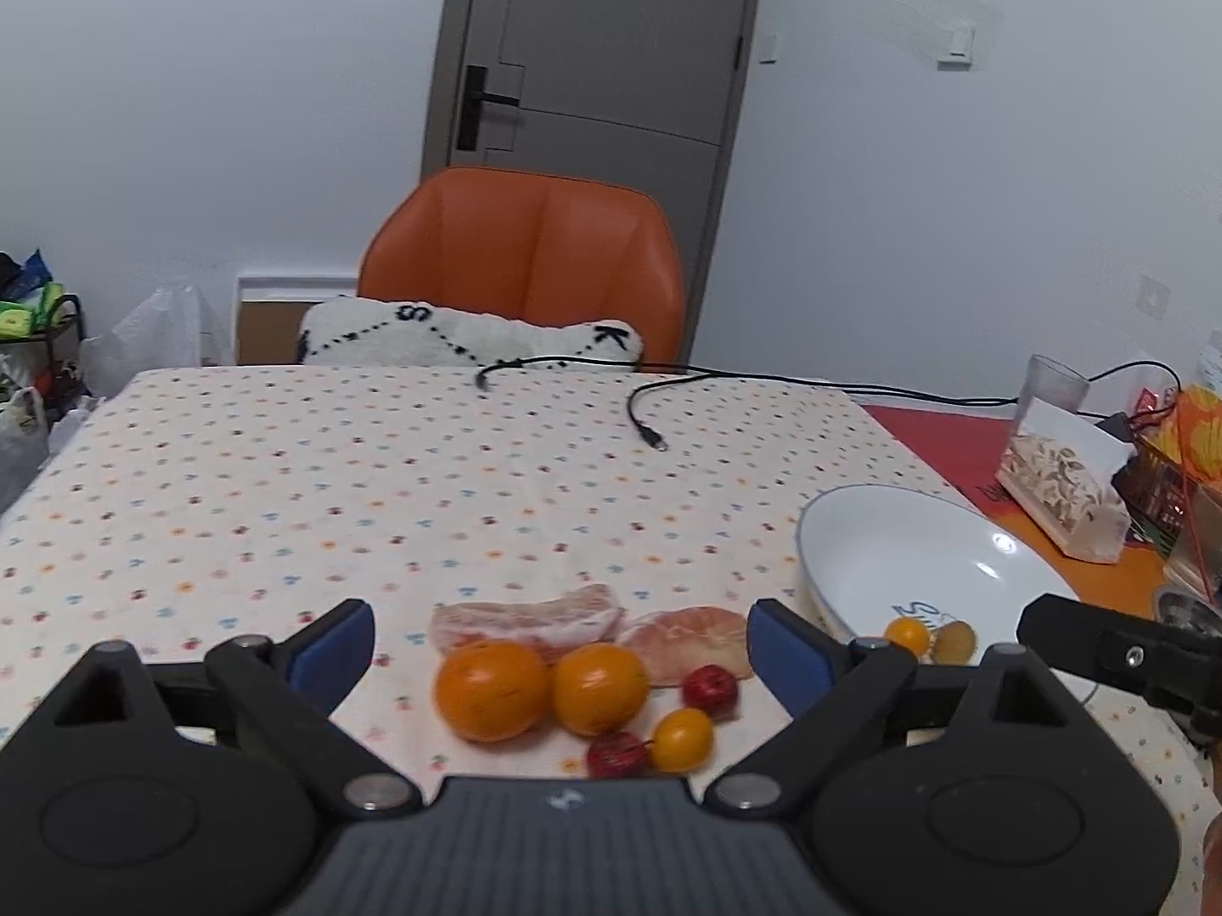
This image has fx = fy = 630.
<question>With sorted(objs, key=lambda o: o.x), would the plate near x=879, y=554 appear after or before a detection at the image's centre column?
a. after
b. before</question>
<answer>a.</answer>
<question>After mirroring the image horizontally, which of the two has the smaller x coordinate, the large orange near x=487, y=684 or the small orange near x=681, y=742?
a. the large orange
b. the small orange</question>
<answer>b.</answer>
<question>Someone directly behind the camera, looking where it looks, wants to face the spotted bench cloth near x=214, y=504. Should they turn right or left?
a. left
b. right</question>
<answer>a.</answer>
<question>If the camera pans right, will the plate near x=879, y=554 drift toward the middle of the frame?
a. no
b. yes</question>
<answer>b.</answer>
